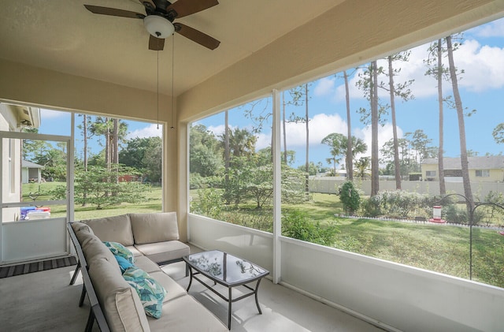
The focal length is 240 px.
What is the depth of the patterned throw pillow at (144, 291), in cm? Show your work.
Edge pixels: (130, 267), (160, 317)
True span ≈ 39.0 cm
Span in the image = √((160 - 130)² + (317 - 267)²) = 58 px
Depth = focal length × true span / span in the image = 240 × 39.0 / 58 = 161.4 cm
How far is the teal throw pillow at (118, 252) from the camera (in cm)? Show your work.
Edge pixels: (102, 241), (133, 257)
True span ≈ 31.9 cm
Span in the image = √((133 - 102)² + (257 - 241)²) = 35 px
Depth = focal length × true span / span in the image = 240 × 31.9 / 35 = 218.7 cm
